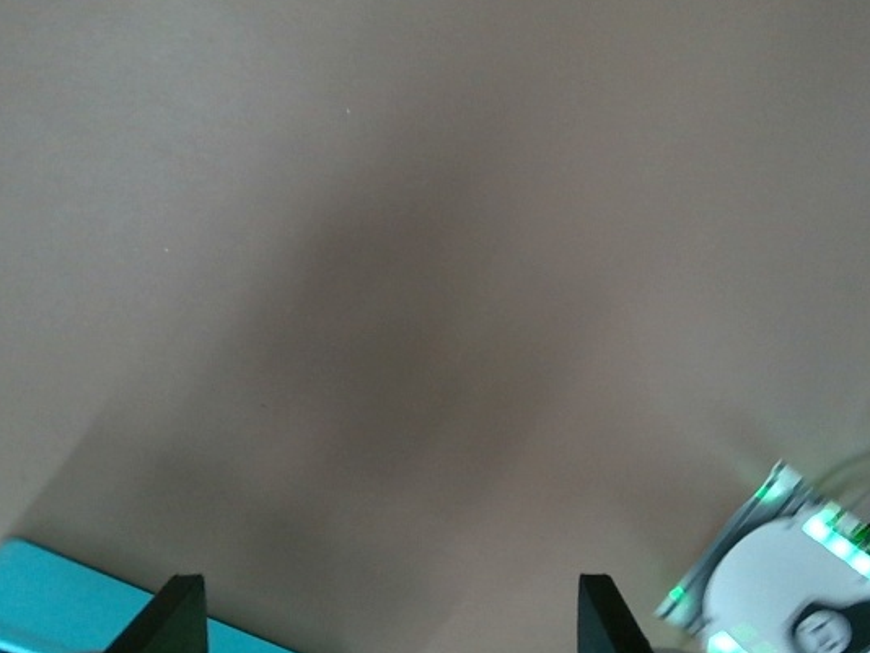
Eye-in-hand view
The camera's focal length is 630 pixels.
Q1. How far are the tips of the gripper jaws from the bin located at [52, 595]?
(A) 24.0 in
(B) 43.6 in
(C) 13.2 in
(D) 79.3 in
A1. (C)

